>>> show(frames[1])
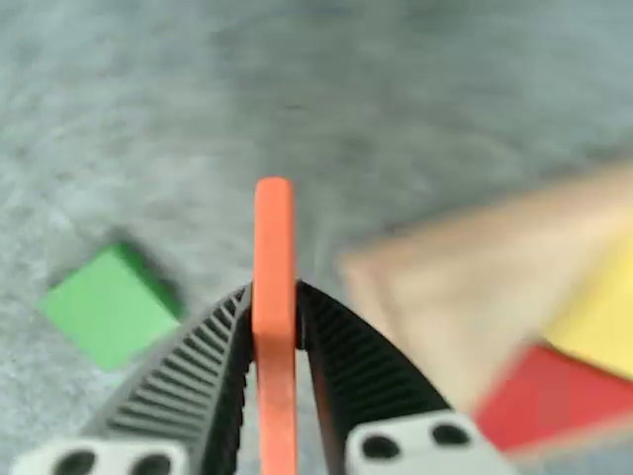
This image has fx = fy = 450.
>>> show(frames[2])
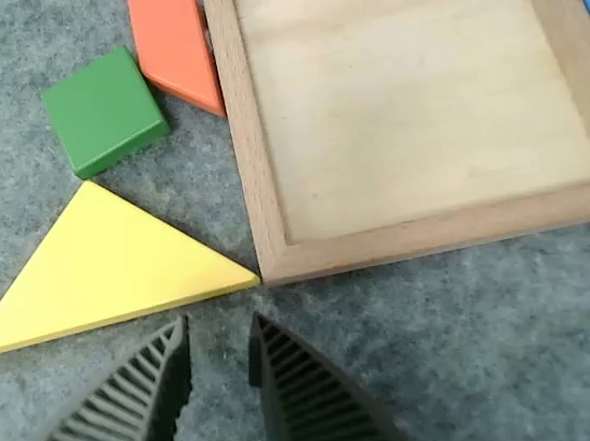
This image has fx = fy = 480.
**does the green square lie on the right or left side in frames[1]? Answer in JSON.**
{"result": "left"}

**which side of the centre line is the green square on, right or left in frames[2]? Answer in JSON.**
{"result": "left"}

